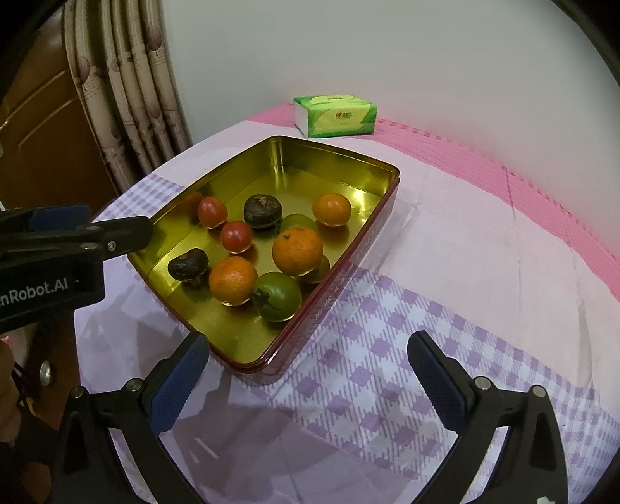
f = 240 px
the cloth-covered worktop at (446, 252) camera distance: 21.7 cm
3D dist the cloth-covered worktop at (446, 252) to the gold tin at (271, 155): 24.8 cm
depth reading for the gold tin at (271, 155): 30.0 cm
